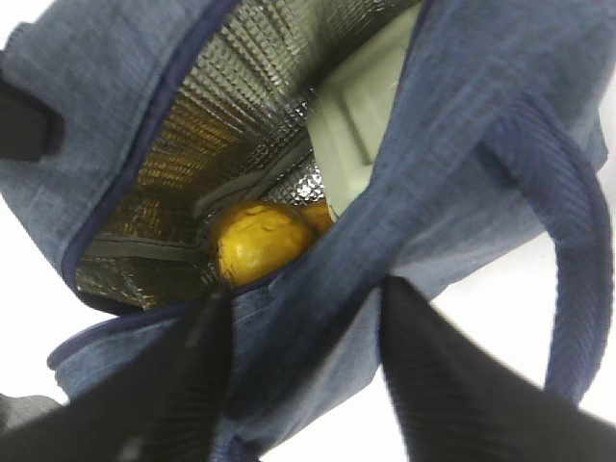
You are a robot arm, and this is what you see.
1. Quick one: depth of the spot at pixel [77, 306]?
About 388 millimeters.
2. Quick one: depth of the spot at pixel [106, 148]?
About 158 millimeters.
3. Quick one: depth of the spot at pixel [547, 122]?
About 109 millimeters.
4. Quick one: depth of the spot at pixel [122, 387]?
About 74 millimeters.
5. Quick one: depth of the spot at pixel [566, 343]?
About 127 millimeters.
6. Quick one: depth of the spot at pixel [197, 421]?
About 74 millimeters.
